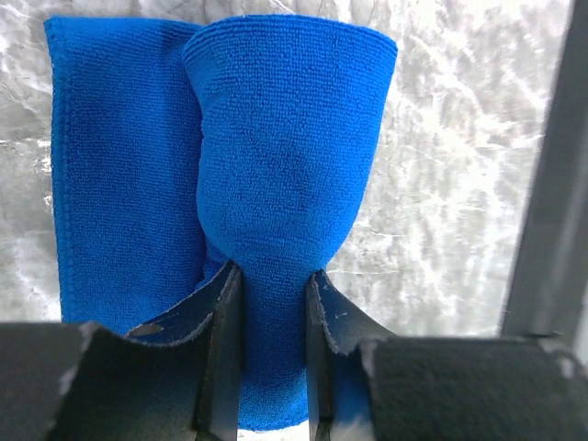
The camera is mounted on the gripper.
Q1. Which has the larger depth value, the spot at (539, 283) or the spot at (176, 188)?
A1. The spot at (539, 283), by depth.

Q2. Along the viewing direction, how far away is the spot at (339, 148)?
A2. The depth is 0.113m.

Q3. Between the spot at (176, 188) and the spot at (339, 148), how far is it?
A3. About 0.062m, straight-line.

